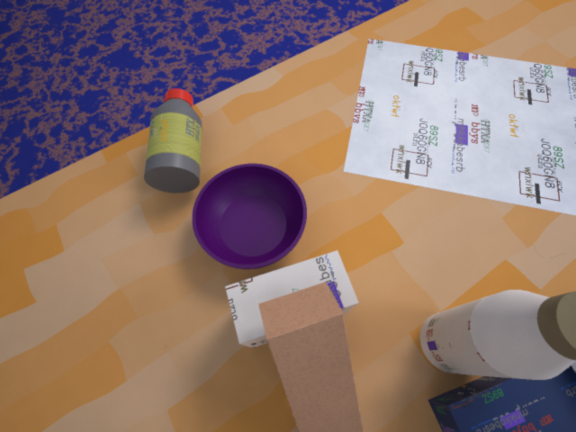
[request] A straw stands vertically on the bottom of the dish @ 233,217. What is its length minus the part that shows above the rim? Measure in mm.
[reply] 29 mm.
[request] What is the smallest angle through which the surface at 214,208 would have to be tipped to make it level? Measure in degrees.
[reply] 51°.
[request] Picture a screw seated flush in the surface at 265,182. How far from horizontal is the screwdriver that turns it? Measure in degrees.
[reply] 34°.
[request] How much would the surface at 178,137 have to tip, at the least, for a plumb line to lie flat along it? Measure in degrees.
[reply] 64°.
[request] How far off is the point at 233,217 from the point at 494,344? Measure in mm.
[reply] 234 mm.
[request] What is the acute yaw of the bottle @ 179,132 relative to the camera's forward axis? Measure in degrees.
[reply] 2°.
